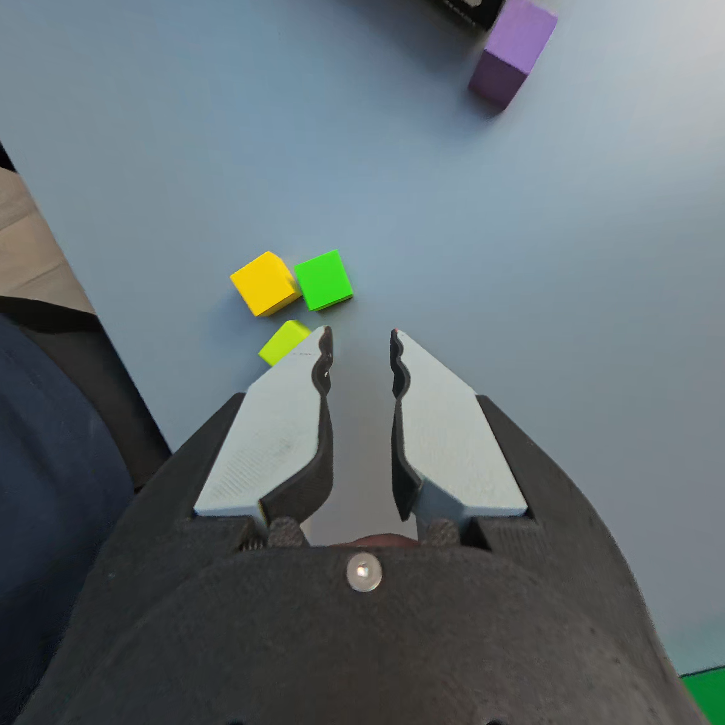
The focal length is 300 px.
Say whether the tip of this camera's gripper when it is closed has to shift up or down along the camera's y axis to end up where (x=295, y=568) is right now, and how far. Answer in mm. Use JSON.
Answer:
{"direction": "down", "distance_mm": 48}

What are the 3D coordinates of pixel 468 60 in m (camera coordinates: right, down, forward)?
(0.057, -0.163, 0.164)

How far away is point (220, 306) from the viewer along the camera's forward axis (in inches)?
7.52

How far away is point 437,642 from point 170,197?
0.231m

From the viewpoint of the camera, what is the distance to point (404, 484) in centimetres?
7.3

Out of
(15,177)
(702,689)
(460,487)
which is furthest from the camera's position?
(15,177)

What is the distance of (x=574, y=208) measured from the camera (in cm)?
17.5

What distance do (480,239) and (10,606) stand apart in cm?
29.3

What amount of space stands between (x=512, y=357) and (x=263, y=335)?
158 millimetres

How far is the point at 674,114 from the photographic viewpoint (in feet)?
0.543

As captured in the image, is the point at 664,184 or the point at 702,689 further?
the point at 702,689

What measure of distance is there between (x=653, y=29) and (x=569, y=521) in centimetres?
25.3

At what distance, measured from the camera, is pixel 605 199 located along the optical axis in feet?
0.571

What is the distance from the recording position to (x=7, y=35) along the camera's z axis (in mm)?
169

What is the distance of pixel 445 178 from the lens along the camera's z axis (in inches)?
6.89

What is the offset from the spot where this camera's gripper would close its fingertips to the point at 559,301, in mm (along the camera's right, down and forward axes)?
(120, -23, 32)

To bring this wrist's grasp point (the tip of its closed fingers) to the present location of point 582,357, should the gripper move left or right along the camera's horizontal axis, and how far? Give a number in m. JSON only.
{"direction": "right", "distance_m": 0.138}

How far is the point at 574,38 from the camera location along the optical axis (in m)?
0.161

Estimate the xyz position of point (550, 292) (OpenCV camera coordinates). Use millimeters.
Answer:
(113, -42, 184)

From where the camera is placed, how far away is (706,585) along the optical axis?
0.700ft

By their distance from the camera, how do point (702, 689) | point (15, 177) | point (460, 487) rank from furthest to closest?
point (15, 177) → point (702, 689) → point (460, 487)

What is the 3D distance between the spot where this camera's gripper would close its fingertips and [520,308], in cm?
10.4

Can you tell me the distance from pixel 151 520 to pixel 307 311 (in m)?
0.144

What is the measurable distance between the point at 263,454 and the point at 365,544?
0.170 metres

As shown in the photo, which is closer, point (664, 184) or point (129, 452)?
point (664, 184)

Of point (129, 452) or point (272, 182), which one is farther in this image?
point (129, 452)

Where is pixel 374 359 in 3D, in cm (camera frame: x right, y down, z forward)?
(0.8, -0.2, 19.4)
